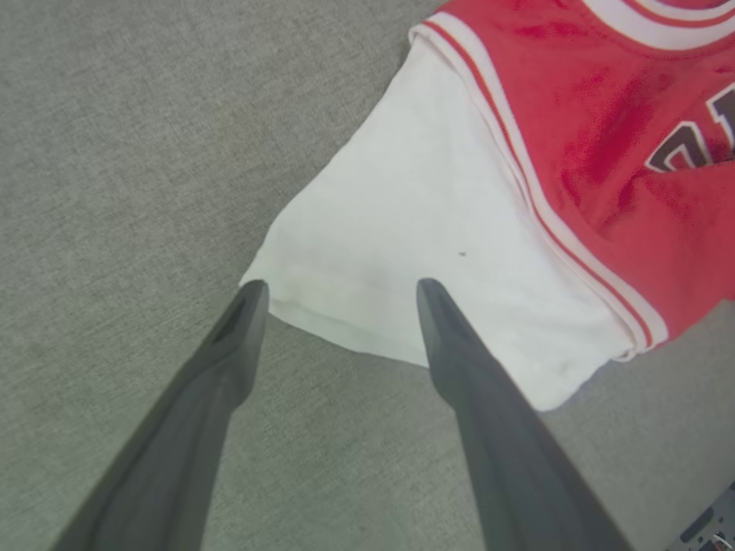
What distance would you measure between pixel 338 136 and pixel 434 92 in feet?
0.141

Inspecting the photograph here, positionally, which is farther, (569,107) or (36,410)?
(569,107)

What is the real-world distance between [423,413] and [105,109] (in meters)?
0.179

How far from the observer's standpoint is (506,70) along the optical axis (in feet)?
0.504

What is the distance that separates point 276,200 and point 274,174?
0.011m

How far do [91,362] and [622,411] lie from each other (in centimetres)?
23.4

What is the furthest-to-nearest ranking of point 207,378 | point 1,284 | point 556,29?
point 556,29, point 1,284, point 207,378

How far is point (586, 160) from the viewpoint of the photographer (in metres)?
0.166

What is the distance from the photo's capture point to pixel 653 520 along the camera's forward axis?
195mm

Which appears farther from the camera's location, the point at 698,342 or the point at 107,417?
the point at 698,342

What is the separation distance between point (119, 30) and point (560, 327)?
0.219m

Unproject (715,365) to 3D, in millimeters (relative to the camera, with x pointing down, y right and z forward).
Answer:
(48, 185, 196)

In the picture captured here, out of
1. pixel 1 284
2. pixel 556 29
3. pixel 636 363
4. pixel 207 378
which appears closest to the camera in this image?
pixel 207 378

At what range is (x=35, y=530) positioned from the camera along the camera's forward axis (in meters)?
0.132

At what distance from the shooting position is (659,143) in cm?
16.1

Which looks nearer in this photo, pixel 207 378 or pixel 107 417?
pixel 207 378

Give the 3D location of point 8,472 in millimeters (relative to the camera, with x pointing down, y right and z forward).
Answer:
(74, -134, 131)

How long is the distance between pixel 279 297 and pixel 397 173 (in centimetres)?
7.0

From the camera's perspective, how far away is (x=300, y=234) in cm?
15.0

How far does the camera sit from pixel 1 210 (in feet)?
0.438

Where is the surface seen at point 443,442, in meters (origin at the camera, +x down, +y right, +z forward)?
(0.071, 0.033, 0.162)

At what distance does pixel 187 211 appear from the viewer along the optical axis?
0.144 metres

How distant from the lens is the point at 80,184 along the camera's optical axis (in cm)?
13.8
